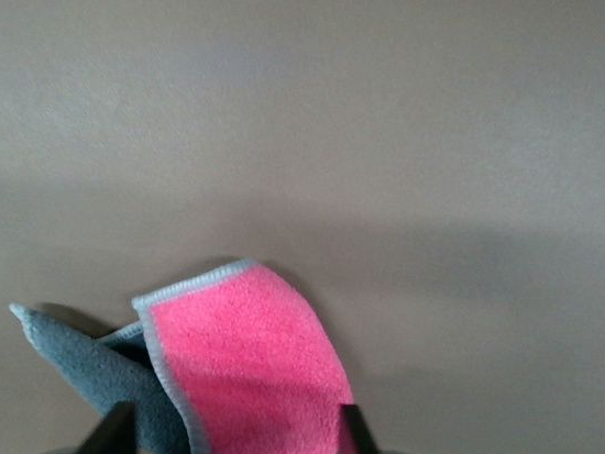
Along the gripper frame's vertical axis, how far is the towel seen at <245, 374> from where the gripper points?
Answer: In the tool frame, the towel seen at <245, 374>'s up/down displacement from the approach line is 1.2 centimetres up.
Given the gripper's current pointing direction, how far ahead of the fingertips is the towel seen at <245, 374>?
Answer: Along the gripper's pointing direction, the towel seen at <245, 374> lies ahead of the fingertips by 1.8 centimetres.
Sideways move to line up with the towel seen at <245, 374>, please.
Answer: The side-to-side move that centers the gripper on the towel seen at <245, 374> is 0.1 centimetres right.
